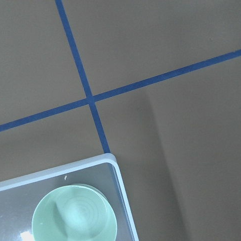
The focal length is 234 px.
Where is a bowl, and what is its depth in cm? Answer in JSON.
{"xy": [75, 216], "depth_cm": 37.0}
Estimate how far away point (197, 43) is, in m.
0.359
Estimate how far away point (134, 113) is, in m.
0.365
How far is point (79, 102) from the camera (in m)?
0.365
